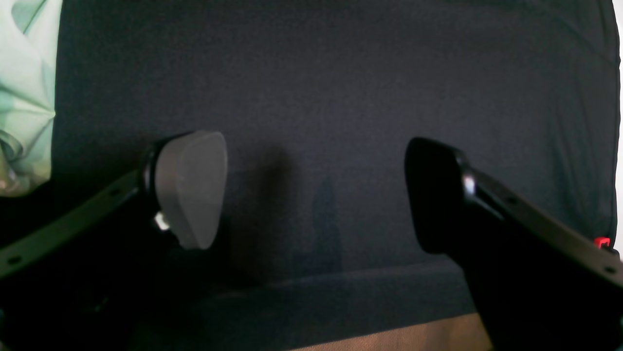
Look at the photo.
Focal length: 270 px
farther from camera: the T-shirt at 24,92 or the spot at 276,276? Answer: the spot at 276,276
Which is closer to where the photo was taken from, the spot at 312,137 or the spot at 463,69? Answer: the spot at 312,137
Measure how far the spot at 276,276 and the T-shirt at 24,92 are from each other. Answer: 17.1 centimetres
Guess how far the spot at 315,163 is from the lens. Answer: 18.8 centimetres
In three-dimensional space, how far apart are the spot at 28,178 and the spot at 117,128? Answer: 4.7 centimetres
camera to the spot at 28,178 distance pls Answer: 13.3 centimetres
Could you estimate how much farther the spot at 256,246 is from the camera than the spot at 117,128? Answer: 3.3 centimetres
